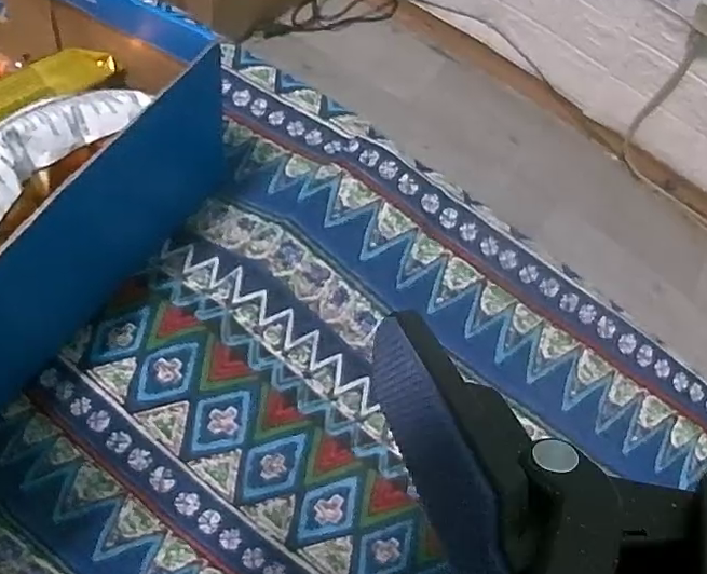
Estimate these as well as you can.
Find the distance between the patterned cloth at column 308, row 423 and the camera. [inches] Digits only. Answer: 12.9
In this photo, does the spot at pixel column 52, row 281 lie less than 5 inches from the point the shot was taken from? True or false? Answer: False
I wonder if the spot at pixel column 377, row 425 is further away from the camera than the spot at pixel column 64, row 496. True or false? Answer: True
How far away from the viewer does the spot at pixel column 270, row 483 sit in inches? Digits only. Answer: 12.4
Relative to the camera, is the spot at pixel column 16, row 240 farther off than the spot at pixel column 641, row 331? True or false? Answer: False
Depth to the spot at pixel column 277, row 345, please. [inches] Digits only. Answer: 13.2
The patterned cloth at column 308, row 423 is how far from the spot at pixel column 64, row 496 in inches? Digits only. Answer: 4.8
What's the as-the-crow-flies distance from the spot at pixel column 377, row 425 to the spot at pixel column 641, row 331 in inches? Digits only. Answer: 6.4
